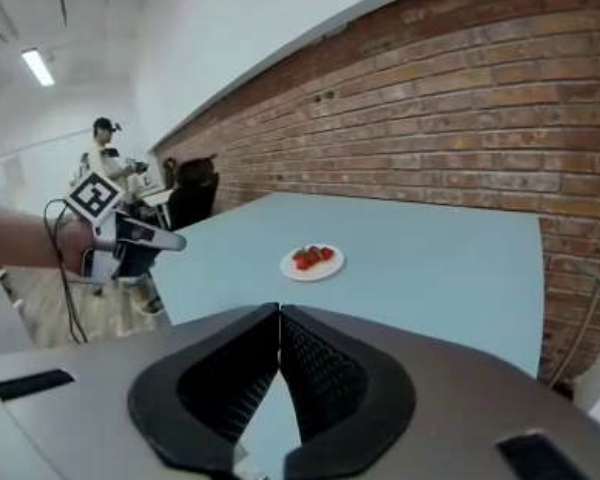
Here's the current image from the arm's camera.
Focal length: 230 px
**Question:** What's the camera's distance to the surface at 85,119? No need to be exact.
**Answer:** About 287 centimeters.

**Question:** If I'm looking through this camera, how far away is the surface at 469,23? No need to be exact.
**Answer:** I'd estimate 40 centimeters.

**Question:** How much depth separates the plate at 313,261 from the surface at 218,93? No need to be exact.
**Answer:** It's 63 centimeters farther away.

